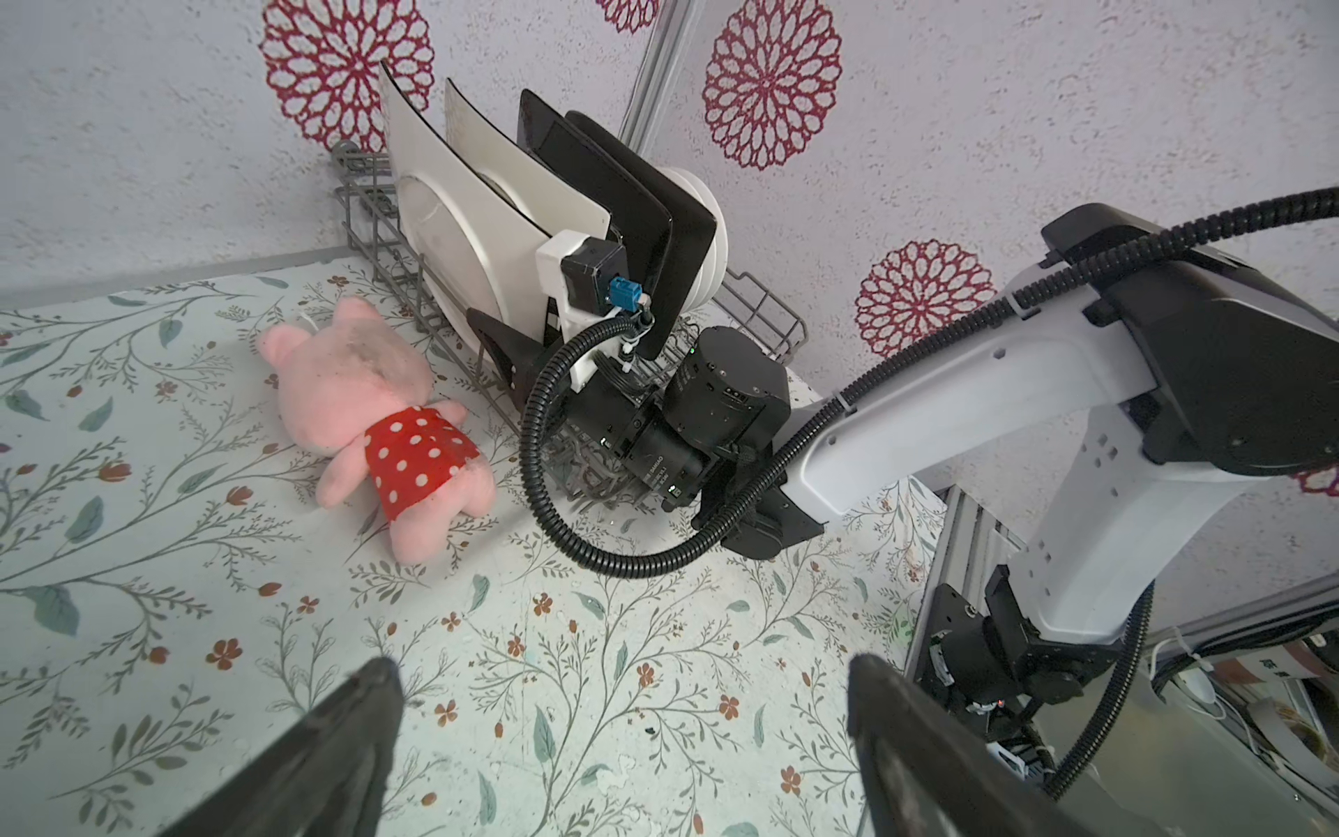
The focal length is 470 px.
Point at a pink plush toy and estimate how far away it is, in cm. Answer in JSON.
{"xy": [356, 379], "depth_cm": 34.4}
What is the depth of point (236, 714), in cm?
26.9
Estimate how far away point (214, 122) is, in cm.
42.3
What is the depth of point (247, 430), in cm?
37.4
